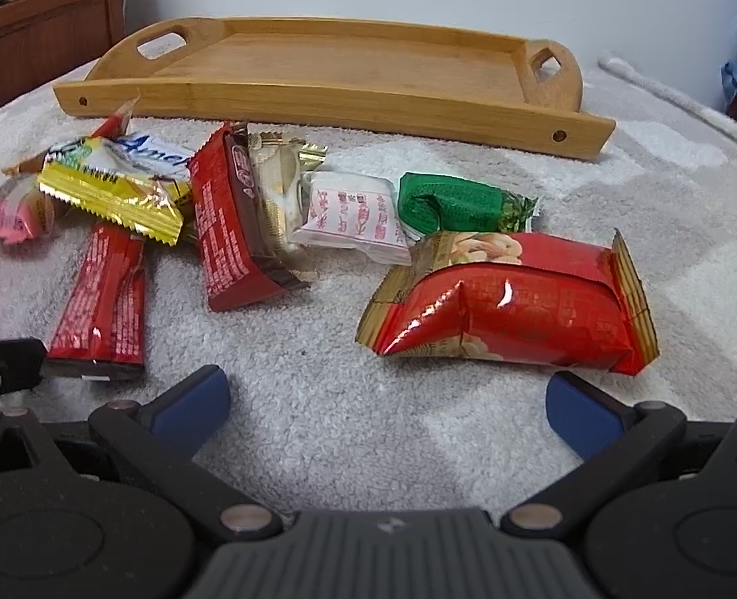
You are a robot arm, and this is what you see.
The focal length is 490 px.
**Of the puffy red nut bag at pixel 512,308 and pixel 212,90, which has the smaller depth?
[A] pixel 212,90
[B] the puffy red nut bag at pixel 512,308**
B

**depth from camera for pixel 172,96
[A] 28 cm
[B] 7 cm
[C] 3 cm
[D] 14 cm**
A

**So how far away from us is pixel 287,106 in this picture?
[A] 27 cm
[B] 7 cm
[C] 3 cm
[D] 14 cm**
A

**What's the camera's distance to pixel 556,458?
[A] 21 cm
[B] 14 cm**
B

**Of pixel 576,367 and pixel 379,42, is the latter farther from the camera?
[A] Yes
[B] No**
A

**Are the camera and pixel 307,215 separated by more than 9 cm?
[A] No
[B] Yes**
B

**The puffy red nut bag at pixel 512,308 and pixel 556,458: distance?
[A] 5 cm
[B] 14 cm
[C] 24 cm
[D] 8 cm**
A

